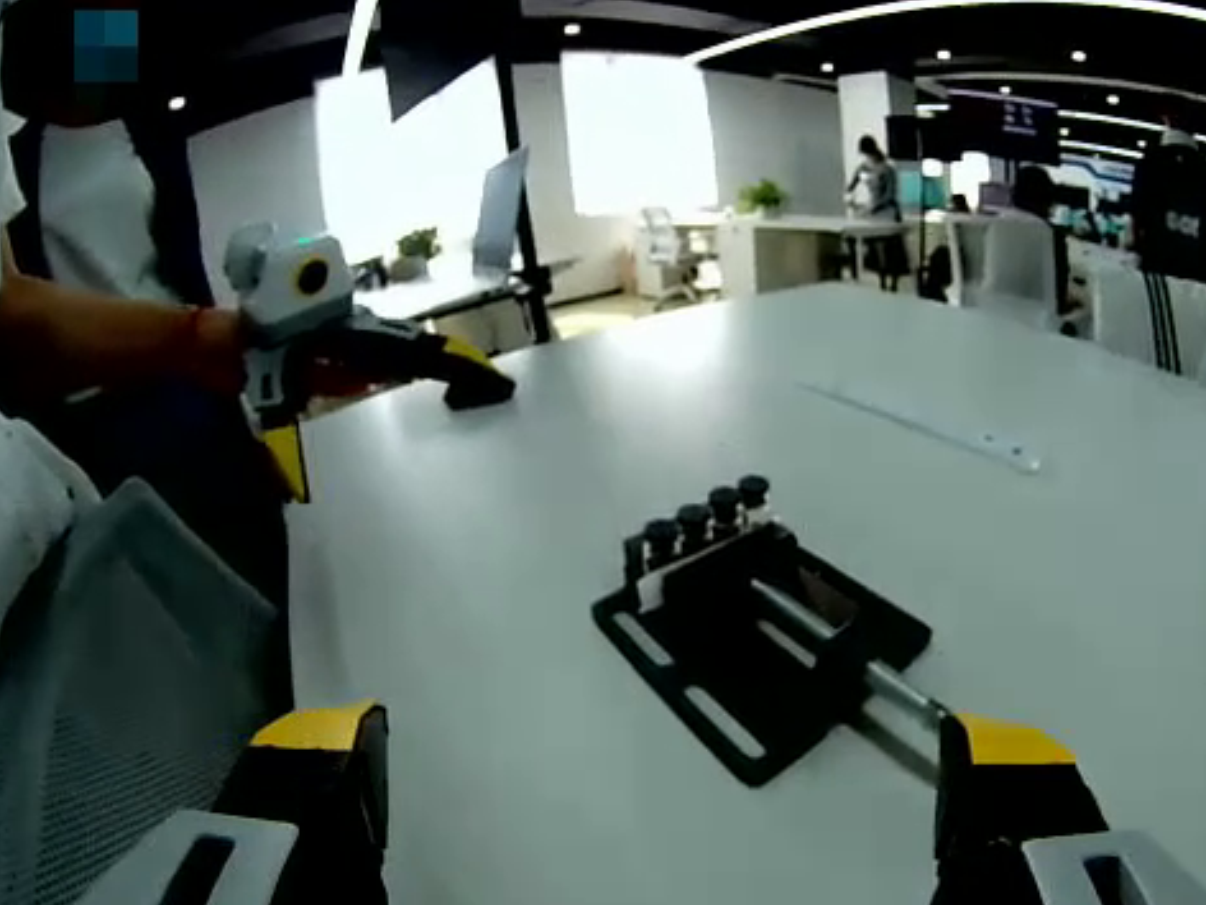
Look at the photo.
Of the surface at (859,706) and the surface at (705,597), the surface at (705,597) is higher.
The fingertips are 11.5 centimetres off the work surface.
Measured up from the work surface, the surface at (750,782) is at 0.0 centimetres.
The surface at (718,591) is 3.6 centimetres above the work surface.
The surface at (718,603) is 2.8 centimetres above the work surface.
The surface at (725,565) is 4.2 centimetres above the work surface.
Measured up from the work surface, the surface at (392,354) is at 15.1 centimetres.
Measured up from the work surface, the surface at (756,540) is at 4.6 centimetres.
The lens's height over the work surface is 22.9 centimetres.
